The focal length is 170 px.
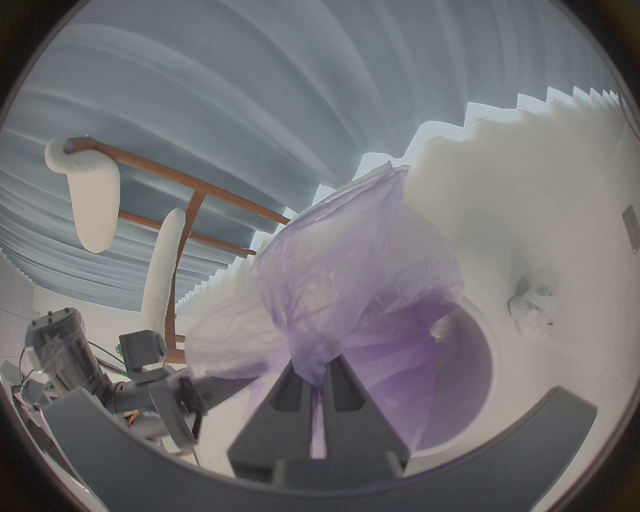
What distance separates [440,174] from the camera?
0.382 metres

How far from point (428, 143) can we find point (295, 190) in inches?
17.40

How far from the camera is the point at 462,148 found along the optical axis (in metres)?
0.344

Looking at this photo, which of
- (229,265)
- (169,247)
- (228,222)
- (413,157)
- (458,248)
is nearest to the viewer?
(169,247)

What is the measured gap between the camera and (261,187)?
46.6 centimetres

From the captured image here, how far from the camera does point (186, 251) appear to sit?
696 millimetres

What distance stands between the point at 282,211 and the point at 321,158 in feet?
0.811

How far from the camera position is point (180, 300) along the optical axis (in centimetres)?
156.7

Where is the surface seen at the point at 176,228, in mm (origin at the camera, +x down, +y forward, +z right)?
(-56, 282, -287)

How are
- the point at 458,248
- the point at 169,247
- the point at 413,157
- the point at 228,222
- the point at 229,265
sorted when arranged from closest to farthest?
the point at 169,247 < the point at 458,248 < the point at 413,157 < the point at 228,222 < the point at 229,265

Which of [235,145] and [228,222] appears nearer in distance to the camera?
[235,145]

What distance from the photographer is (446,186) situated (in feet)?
1.211

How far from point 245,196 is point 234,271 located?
21.39 inches

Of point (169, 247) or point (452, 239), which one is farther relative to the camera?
point (452, 239)

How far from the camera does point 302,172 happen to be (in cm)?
52.1

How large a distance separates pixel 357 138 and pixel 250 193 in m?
0.365

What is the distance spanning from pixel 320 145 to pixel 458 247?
0.424 m

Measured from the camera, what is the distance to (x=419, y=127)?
43.0 cm

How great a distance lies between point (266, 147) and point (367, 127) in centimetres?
28.1

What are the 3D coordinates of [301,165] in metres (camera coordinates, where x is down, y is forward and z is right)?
(-0.271, 0.481, -0.056)

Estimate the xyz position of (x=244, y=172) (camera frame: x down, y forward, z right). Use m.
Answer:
(-0.225, 0.415, -0.203)

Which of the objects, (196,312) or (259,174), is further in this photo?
(196,312)

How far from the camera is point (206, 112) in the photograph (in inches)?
10.97
